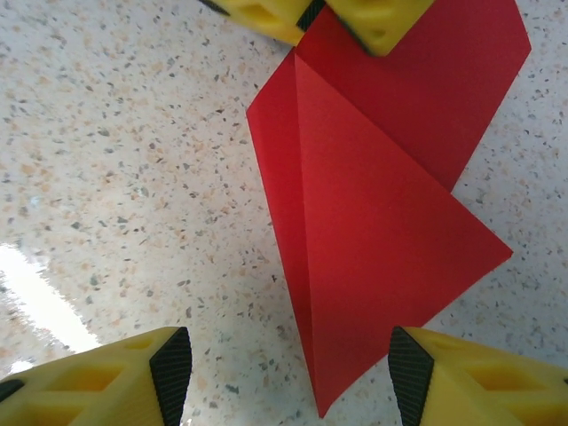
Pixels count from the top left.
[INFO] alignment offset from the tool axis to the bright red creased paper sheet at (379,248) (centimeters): 2.9 to the right, 1.2 up
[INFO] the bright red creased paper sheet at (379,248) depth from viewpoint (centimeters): 11.4
